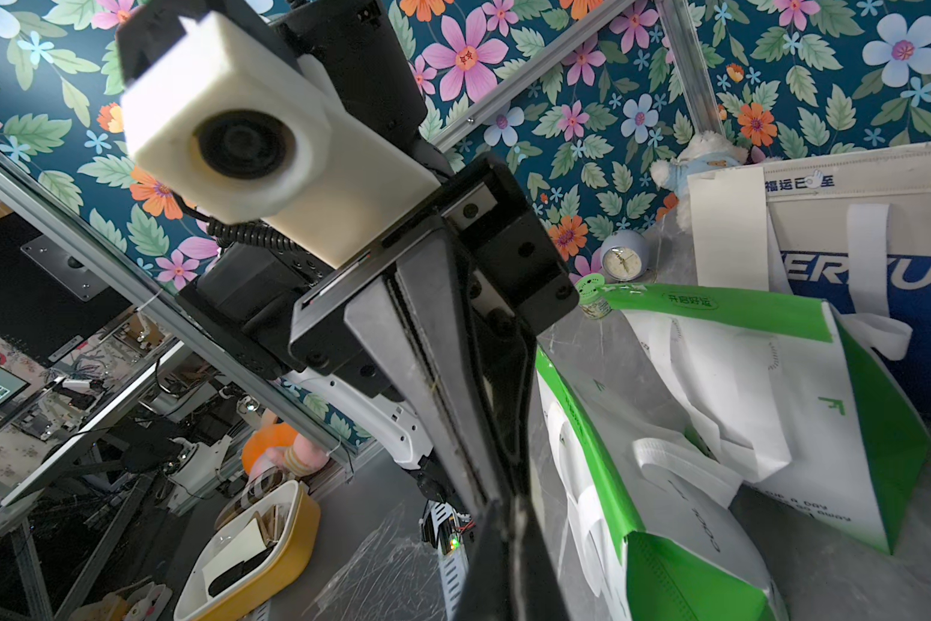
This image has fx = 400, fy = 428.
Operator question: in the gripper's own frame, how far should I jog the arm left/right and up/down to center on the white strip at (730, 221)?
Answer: right 221 millimetres and down 31 millimetres
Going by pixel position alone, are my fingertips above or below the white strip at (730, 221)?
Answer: below
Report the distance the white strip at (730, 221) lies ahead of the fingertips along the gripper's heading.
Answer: ~320 millimetres
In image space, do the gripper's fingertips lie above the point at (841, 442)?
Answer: no
